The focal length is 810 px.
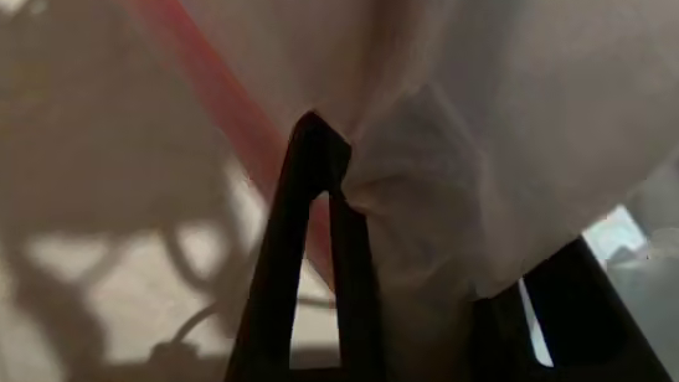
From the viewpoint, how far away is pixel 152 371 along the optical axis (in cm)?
47.6

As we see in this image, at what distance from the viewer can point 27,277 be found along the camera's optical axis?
17.31 inches

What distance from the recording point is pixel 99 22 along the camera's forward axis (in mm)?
384

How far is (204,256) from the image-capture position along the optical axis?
447 millimetres

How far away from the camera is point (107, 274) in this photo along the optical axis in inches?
17.52

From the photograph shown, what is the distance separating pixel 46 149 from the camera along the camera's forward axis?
1.343 ft

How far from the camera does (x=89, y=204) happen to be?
42.6cm

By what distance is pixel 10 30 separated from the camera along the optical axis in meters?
0.380

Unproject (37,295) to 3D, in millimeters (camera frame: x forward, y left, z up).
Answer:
(446, 167, -58)

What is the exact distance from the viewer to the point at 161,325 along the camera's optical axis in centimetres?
46.3
